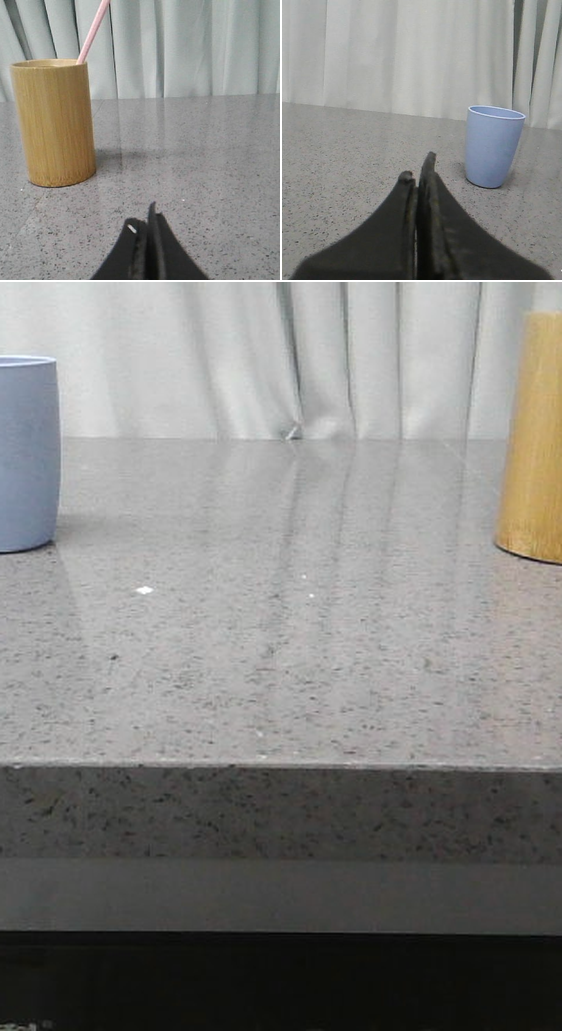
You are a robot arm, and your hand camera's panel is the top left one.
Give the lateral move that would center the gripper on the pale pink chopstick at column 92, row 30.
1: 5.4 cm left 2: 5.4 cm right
1
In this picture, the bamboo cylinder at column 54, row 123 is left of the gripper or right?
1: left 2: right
1
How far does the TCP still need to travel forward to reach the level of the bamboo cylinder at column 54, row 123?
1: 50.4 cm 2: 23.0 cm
2
